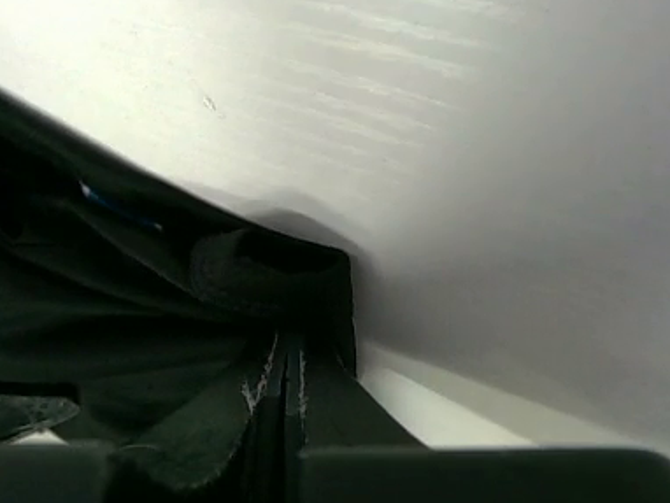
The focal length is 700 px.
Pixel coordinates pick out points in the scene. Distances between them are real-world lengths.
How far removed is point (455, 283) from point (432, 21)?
0.049 meters

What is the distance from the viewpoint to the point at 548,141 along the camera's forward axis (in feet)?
0.279

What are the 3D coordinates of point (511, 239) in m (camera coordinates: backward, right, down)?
(-0.102, 0.026, -0.002)

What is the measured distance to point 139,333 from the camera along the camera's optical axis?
0.167 meters

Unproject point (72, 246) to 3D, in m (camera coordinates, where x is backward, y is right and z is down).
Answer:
(-0.169, -0.065, -0.001)

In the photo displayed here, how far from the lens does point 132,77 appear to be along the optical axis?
0.399 ft

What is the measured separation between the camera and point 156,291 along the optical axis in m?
0.158

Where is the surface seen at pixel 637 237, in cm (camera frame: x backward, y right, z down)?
(-8.9, 3.9, -0.2)

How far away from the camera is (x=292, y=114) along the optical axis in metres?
0.107

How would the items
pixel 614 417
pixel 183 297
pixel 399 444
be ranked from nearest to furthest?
pixel 399 444
pixel 614 417
pixel 183 297

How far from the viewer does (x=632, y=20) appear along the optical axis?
0.225ft

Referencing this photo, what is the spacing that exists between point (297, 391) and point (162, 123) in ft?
0.194

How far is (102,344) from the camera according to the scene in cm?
17.2

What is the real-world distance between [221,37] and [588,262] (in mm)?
62

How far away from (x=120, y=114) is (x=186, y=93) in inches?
0.92

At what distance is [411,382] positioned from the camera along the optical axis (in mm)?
152

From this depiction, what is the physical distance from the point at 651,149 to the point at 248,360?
2.61 inches

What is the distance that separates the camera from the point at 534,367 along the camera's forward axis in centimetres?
12.3

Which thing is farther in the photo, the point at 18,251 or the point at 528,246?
the point at 18,251

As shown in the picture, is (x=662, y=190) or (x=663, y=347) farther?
(x=663, y=347)

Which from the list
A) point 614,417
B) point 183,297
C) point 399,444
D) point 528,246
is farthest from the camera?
point 183,297

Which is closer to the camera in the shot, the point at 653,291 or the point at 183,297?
the point at 653,291

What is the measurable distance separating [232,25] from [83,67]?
0.044m
